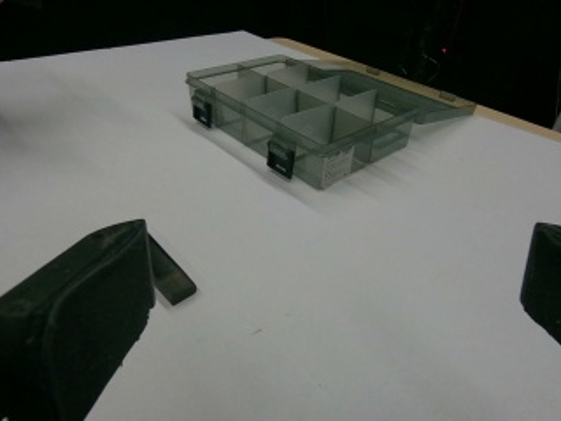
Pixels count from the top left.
Query: Which one's further back, the spot at pixel column 560, row 97 or the small dark flat bar at column 170, row 272?
(A) the spot at pixel column 560, row 97
(B) the small dark flat bar at column 170, row 272
Result: A
Query: I need to know: is the spot at pixel column 213, row 351 nearer the camera than the spot at pixel column 204, row 102 is?
(A) No
(B) Yes
Result: B
Query: Could you work out the distance between the small dark flat bar at column 170, row 272 and the spot at pixel column 4, row 146?
(A) 9.3in
(B) 5.6in
Result: A
Query: Which is nearer to the camera, would you say: the spot at pixel column 293, row 362 or the spot at pixel column 211, row 60?
(A) the spot at pixel column 293, row 362
(B) the spot at pixel column 211, row 60
Result: A
Query: Work out how far the spot at pixel column 4, row 146 is from the camera's viewpoint.
(A) 13.6in
(B) 23.8in
Result: A
Query: Estimate how far the spot at pixel column 560, row 97 lies from the spot at pixel column 213, row 351 in the physical scene.
(A) 67.8in
(B) 147.4in
Result: A
Query: How distant is the spot at pixel column 263, row 156 from the spot at pixel column 204, row 102?
(A) 1.9in
(B) 3.3in
Result: B
Query: Distance from the spot at pixel column 293, row 362 to the spot at pixel column 211, row 60?
(A) 19.2in
(B) 10.7in
Result: A
